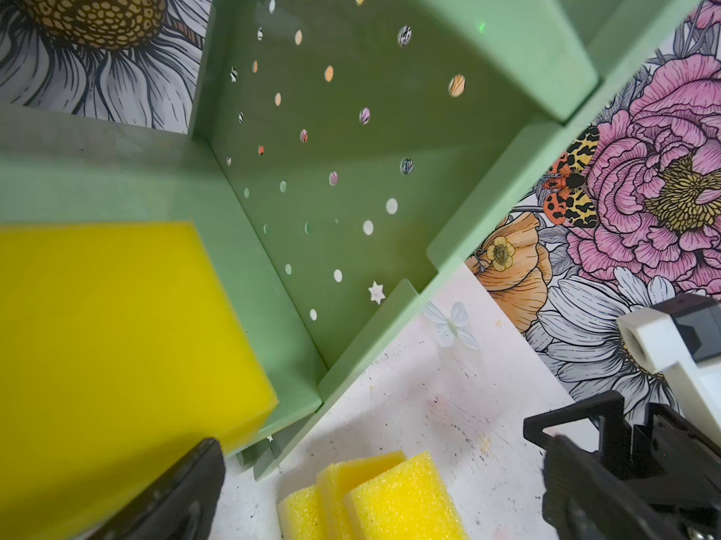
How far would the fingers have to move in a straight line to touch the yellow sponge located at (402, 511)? Roughly 145 millimeters
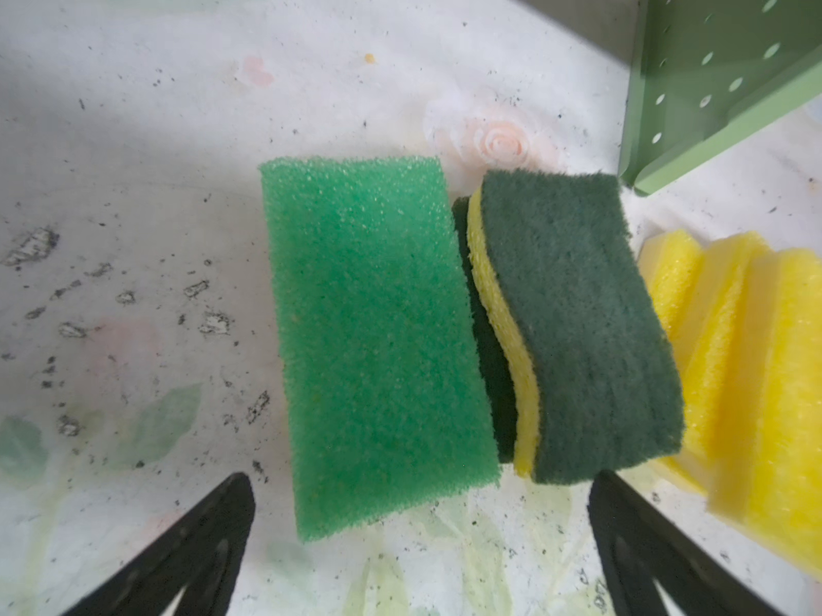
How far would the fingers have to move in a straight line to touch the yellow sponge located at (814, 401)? Roughly 157 millimeters
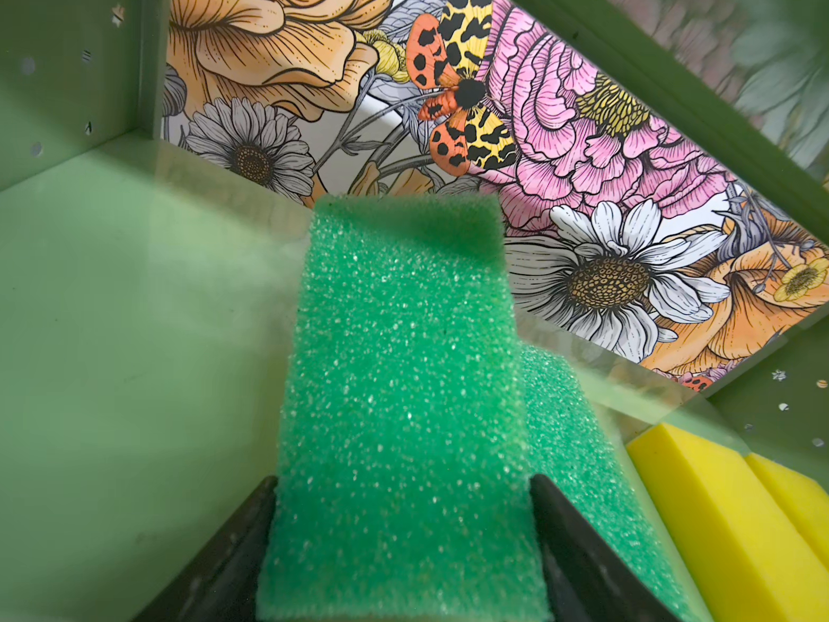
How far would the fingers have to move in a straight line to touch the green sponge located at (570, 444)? Roughly 96 millimeters
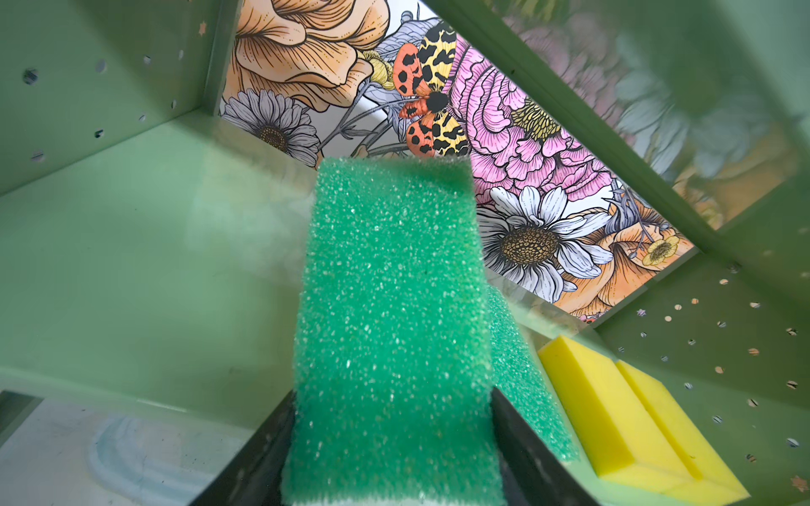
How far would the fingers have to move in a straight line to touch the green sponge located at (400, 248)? Roughly 50 millimeters
